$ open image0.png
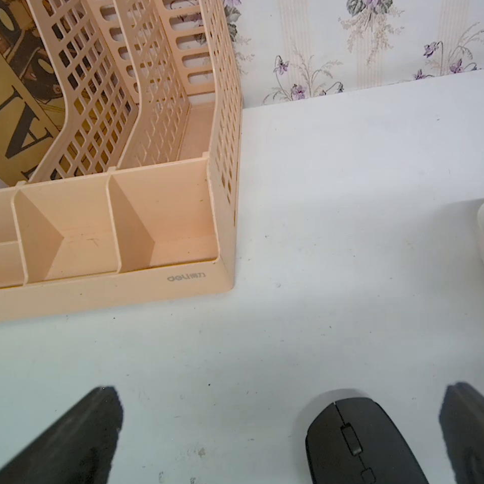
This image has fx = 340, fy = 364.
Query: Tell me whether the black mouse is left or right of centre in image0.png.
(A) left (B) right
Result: (B)
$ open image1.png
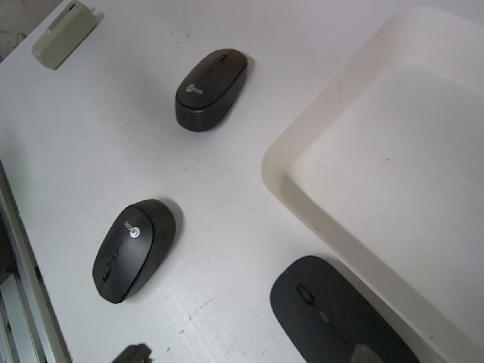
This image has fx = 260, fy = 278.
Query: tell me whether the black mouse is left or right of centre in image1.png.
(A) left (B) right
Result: (A)
